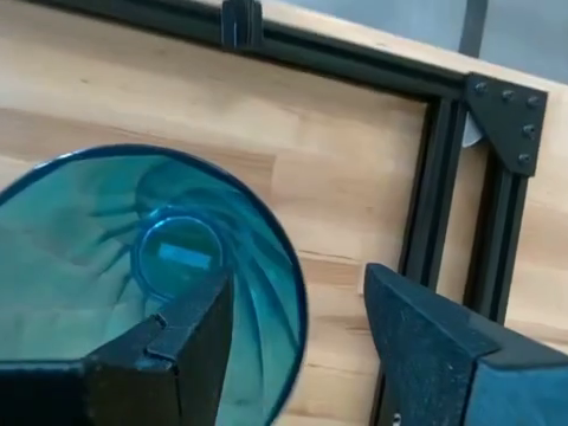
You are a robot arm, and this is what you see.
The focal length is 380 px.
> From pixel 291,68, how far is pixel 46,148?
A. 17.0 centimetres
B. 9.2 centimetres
A
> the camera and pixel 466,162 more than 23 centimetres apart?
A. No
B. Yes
B
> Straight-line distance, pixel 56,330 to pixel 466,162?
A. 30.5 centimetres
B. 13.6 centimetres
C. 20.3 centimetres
A
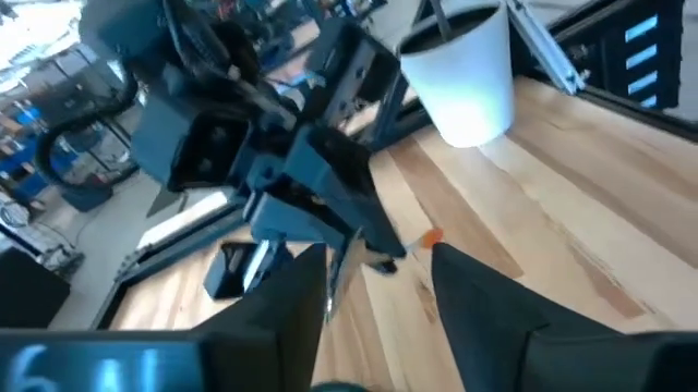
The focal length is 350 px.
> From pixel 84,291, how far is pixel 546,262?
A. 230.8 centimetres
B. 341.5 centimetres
B
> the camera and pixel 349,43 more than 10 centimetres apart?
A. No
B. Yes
B
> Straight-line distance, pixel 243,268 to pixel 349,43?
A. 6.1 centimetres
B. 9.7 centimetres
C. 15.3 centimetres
C
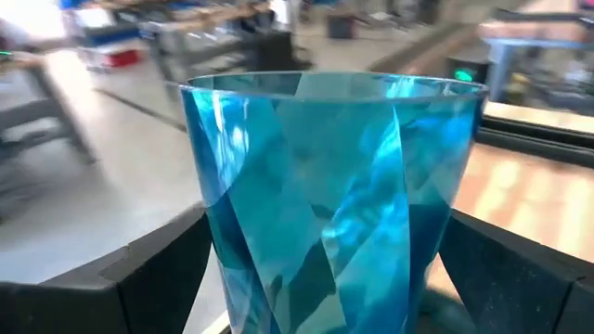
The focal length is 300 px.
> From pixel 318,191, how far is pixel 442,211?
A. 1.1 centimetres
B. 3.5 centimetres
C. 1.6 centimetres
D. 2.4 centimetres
B
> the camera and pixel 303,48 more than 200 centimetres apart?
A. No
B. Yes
B
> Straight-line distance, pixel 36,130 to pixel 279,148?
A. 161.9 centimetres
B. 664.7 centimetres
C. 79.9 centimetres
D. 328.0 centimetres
D
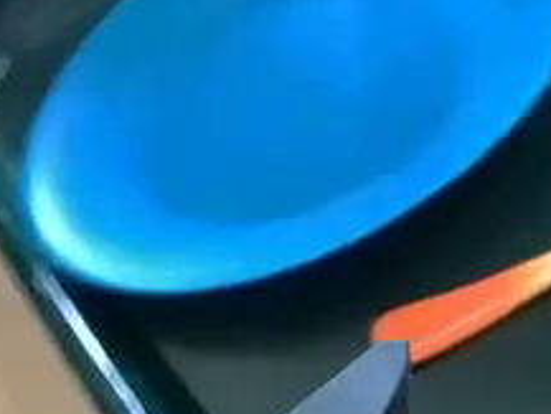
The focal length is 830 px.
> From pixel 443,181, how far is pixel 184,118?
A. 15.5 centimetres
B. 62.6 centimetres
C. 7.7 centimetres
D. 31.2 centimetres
A
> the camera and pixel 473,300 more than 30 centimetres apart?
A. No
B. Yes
A
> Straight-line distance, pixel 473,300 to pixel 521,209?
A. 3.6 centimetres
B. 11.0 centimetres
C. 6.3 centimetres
A
